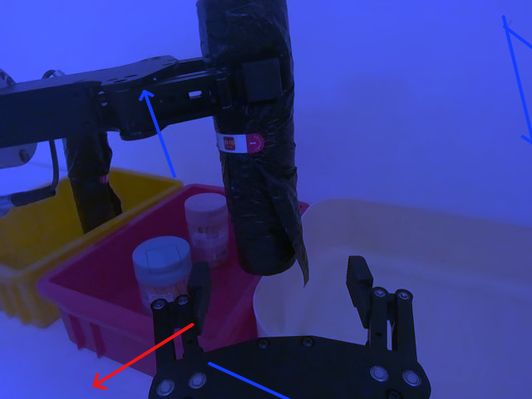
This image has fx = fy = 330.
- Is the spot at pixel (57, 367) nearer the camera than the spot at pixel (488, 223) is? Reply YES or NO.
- YES
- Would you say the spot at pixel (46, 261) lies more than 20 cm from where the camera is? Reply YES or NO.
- YES
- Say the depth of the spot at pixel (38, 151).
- 71.7 cm
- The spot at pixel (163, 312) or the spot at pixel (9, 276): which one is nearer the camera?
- The spot at pixel (163, 312)
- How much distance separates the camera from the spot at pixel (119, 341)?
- 26.3 cm
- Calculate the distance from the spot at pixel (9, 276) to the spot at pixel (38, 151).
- 54.9 cm
